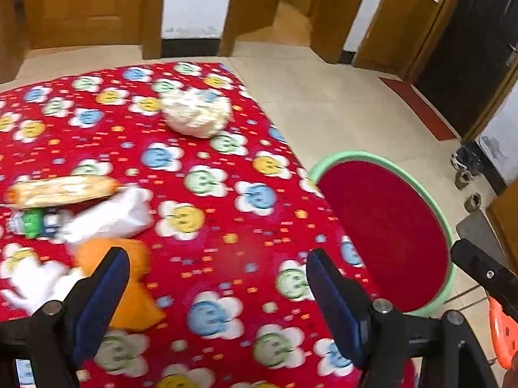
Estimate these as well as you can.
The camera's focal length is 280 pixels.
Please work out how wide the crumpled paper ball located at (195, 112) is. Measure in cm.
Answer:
I'd put it at 4.9 cm.
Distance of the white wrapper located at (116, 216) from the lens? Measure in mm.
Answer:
Roughly 189 mm from the viewpoint.
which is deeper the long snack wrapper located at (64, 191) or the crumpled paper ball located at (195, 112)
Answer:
The crumpled paper ball, I'd say.
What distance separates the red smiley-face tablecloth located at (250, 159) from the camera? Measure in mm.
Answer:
It's about 285 mm away.
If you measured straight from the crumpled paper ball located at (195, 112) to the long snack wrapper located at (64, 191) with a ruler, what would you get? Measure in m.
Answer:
approx 0.140 m
